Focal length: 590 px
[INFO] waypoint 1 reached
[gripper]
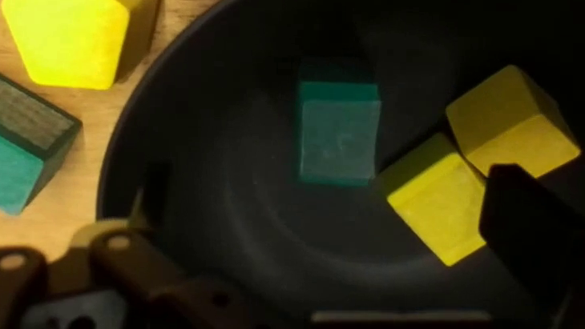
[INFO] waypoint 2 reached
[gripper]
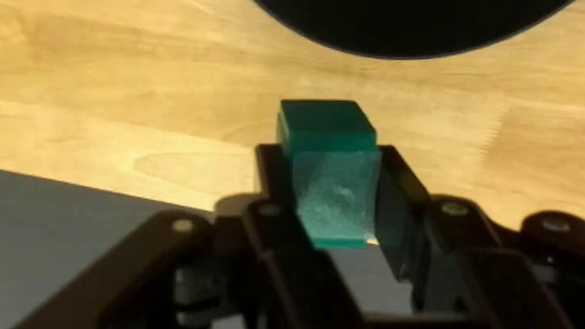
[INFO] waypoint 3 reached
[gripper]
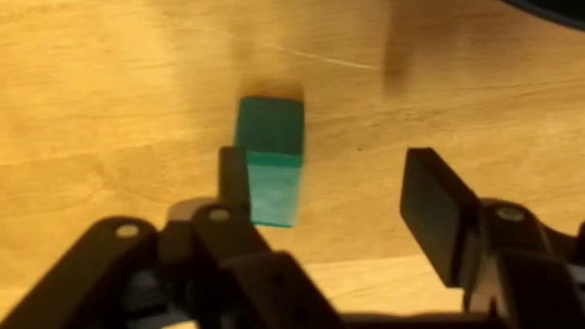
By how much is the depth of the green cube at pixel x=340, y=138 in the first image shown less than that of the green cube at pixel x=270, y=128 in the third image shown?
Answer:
2.9 centimeters
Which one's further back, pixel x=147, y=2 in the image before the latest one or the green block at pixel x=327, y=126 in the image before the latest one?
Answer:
pixel x=147, y=2 in the image before the latest one
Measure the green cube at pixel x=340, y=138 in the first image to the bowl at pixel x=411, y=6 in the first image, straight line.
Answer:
about 4.7 centimeters
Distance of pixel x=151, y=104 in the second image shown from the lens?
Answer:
about 37.6 centimeters
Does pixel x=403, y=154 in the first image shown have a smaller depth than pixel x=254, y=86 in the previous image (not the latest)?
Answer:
yep
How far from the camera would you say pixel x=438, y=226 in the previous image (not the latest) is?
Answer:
about 12.7 centimeters
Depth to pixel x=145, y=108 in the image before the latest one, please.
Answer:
about 37.9 centimeters
